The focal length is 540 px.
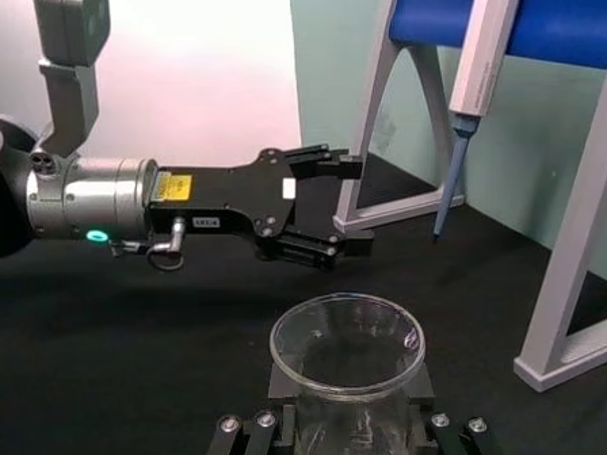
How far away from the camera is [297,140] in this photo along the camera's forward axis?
3.752ft

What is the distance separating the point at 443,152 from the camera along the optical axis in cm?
61.3

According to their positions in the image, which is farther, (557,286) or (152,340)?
(152,340)

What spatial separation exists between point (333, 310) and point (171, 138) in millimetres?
952

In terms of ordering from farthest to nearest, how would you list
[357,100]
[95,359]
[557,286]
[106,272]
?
[357,100] → [106,272] → [95,359] → [557,286]

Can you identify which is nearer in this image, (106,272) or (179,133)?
(106,272)

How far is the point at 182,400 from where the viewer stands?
36.9 cm

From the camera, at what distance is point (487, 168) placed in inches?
23.46

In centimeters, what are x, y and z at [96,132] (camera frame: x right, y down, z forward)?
(-39.0, -18.1, 101.7)

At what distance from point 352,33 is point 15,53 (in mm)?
582

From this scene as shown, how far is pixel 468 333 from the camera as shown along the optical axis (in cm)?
41.4

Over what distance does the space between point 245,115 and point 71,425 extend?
2.674ft

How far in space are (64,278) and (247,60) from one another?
0.64 metres

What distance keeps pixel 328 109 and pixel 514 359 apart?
683 mm

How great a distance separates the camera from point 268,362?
39.9cm

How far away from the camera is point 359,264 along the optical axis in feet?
1.72

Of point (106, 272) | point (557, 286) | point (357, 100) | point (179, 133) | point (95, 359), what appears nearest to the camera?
point (557, 286)

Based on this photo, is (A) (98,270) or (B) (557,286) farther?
(A) (98,270)

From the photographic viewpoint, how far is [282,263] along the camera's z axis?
0.53 meters

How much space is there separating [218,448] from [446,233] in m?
0.47

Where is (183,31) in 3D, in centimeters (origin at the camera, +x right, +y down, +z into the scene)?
(-22.2, -36.3, 98.4)

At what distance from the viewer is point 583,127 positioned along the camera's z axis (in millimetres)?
463

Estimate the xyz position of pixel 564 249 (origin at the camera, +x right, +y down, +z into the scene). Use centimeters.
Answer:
(16.4, 1.4, 32.9)
